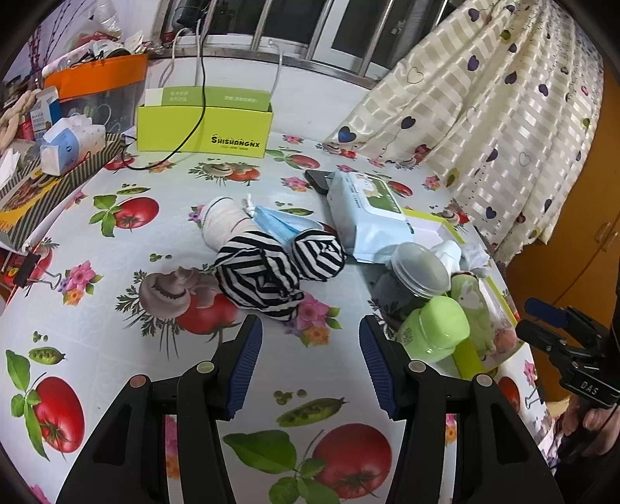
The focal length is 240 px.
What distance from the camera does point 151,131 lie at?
1.084ft

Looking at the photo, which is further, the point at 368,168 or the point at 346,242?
the point at 368,168

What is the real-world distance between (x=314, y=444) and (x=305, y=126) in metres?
0.648

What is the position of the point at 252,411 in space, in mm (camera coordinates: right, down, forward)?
(-41, 110, 145)

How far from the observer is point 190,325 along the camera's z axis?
0.178 meters

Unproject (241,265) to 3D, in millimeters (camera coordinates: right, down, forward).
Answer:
(-55, 4, 192)

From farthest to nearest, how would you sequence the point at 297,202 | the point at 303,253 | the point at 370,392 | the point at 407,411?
the point at 297,202
the point at 303,253
the point at 370,392
the point at 407,411

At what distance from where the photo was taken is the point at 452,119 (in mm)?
485

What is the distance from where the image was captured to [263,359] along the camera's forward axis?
0.177 metres

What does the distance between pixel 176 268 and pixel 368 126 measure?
22.06 inches

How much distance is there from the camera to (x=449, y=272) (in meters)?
0.271

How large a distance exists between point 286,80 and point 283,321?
0.562m

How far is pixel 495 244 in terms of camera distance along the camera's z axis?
2.548ft

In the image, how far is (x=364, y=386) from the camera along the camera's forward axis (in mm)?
182

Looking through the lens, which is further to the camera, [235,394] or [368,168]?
[368,168]

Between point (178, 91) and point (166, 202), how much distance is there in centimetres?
22.8

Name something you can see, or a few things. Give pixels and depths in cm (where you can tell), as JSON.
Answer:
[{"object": "lime box", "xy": [204, 124]}, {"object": "white rolled sock", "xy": [225, 221], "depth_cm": 21.5}, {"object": "blue face mask", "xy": [276, 224], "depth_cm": 25.8}, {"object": "curtain", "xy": [484, 115], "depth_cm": 47.7}]

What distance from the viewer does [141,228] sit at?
22.8cm
